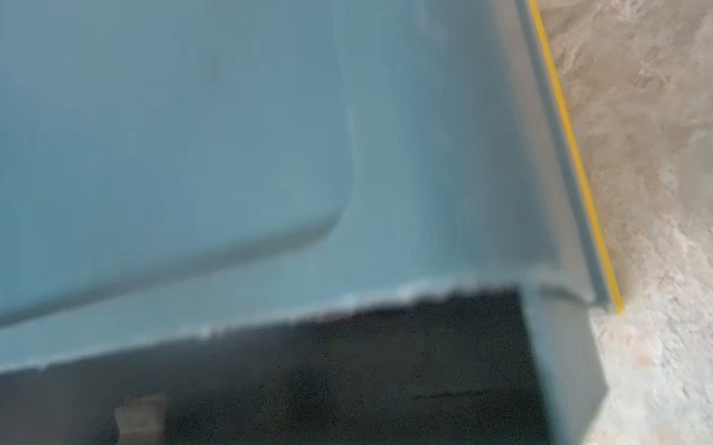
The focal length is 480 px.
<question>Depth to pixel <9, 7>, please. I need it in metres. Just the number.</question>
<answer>0.111</answer>
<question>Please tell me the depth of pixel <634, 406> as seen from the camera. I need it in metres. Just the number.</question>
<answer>0.229</answer>
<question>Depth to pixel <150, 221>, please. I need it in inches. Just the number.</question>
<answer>2.9</answer>
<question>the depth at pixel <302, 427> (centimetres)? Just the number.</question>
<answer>10.1</answer>
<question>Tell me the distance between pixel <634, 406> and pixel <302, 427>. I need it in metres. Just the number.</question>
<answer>0.188</answer>
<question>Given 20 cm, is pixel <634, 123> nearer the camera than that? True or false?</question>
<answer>false</answer>
